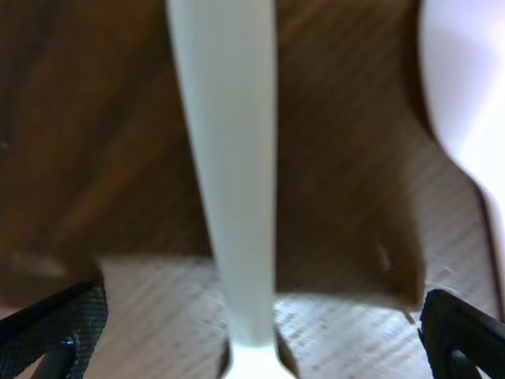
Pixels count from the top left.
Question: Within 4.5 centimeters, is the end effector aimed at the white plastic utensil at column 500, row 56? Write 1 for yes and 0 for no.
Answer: 0

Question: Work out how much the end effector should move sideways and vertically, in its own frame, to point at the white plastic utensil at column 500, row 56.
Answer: 5.5 centimeters to the right; 6.6 centimeters up

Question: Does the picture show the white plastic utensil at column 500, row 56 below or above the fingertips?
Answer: above

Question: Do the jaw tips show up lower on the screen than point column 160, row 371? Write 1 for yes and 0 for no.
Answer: 0

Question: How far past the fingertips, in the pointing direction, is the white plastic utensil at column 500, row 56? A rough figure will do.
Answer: 1 centimeter

